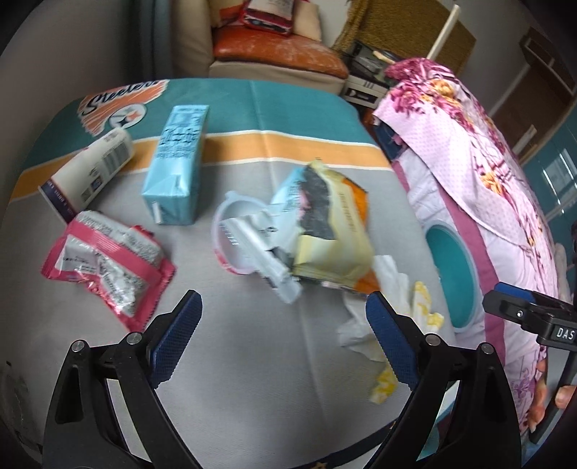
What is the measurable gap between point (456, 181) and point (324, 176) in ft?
1.51

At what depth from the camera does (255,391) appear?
0.14 metres

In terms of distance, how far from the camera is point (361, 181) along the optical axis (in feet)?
0.89

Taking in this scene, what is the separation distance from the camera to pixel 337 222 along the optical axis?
0.508ft

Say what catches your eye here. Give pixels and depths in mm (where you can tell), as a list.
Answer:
- clear plastic lid (235, 209)
- cloth-covered table (252, 346): 155 mm
- orange cushion (277, 50): 691 mm
- white tube (90, 169)
- pink wrapper (109, 267): 124 mm
- torn yellow-orange bag (331, 231): 144 mm

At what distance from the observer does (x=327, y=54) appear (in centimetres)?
78.9

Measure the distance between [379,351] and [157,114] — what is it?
1.268 feet

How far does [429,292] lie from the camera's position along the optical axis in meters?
0.22

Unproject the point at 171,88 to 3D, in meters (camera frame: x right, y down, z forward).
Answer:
(-0.177, -0.234, 0.265)

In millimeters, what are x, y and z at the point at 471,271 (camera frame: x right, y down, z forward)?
(432, 83, 363)

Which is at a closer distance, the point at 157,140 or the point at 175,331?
the point at 175,331

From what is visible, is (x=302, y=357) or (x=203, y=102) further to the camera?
(x=203, y=102)

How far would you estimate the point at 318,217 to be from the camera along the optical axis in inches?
6.00

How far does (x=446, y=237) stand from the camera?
1.298 ft

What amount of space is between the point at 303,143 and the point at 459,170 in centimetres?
43.8

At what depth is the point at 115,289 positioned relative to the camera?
12.4cm

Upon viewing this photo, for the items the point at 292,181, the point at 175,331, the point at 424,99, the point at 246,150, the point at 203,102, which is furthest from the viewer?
the point at 424,99

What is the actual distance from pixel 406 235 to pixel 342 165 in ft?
0.40
